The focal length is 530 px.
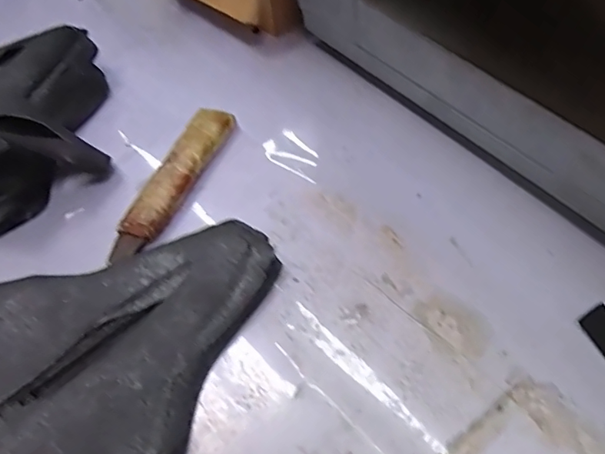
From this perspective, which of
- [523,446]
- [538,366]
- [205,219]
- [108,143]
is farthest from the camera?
[108,143]

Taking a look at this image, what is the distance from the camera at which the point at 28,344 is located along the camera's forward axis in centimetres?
38.5

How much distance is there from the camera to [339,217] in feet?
1.52

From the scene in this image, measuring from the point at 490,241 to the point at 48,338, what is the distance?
0.35 metres

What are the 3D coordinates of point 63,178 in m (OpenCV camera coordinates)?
(-0.212, -0.041, 0.501)

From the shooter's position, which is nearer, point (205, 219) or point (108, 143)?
point (205, 219)

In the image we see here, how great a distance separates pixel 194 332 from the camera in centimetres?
38.1

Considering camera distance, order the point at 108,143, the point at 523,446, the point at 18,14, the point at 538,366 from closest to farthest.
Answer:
1. the point at 523,446
2. the point at 538,366
3. the point at 108,143
4. the point at 18,14

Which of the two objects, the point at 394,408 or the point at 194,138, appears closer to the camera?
the point at 394,408

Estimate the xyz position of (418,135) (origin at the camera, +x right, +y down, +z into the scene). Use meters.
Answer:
(0.117, -0.088, 0.527)

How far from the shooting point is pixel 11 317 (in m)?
0.40

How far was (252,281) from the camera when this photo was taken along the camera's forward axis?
40.5cm

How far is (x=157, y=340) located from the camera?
37.5cm

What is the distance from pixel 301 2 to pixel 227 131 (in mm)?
171

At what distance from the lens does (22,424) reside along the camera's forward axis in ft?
1.14

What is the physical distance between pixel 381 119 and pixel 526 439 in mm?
334

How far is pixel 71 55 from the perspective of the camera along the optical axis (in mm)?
570

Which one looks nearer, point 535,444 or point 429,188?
point 535,444

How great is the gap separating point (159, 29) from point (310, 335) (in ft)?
1.48

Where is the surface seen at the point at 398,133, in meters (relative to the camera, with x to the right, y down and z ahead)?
(0.097, -0.090, 0.524)

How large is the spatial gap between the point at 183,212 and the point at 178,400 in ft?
0.58

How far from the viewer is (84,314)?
39.2 centimetres

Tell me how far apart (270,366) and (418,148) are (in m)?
0.26
